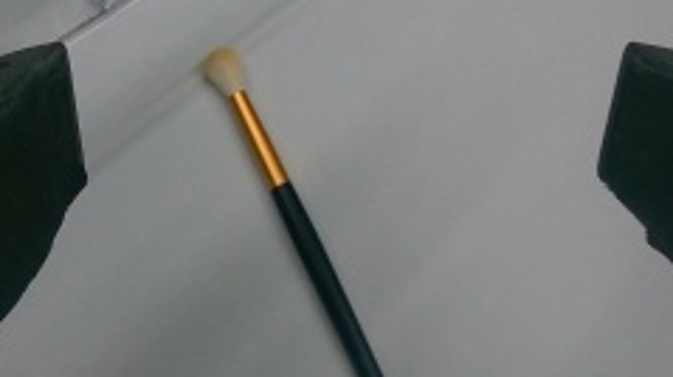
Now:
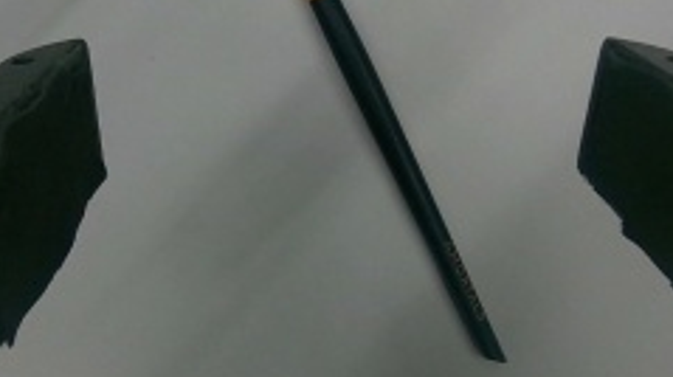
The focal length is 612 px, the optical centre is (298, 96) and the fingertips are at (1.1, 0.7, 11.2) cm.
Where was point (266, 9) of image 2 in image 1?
[230, 196]
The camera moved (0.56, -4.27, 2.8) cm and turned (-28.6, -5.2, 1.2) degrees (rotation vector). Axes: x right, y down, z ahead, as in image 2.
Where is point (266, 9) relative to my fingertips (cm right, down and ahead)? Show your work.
In image 1: (230, 196)
Lens distortion: small
With the camera's turn undone = (230, 196) rotated by (28.6, 5.2, -1.2) degrees = (284, -118)
Shift in y = -118 - 9 = -127 px
Pixels from centre = -118 - 96 = -214 px
Depth = (focal length * move down - pixels from centre * move ahead) / shift = (612 * (-4.27) - (-214) * 2.8) / (-127) = (-2613.24 - (-599.2)) / (-127) = -2014.04 / (-127) = 15.9 cm
Right of the camera = (x - centre x) * depth / focal length = (266 - 298) * 15.9 / 612 = -0.8 cm
Down from the camera = (y - centre y) * depth / focal length = (9 - 96) * 15.9 / 612 = -2.3 cm
Offset = (right, down, depth) - fingertips = (-0.8, -2.3, 15.9) - (1.1, 0.7, 11.2) = (-1.9, -3.0, 4.7) cm
Would closing now pinch that exact spot? no
